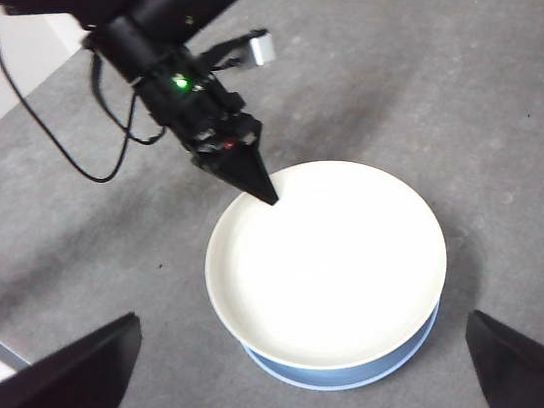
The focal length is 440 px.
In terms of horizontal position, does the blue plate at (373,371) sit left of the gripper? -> no
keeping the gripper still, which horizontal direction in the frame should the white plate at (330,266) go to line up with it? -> left
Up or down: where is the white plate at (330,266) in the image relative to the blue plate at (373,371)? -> up
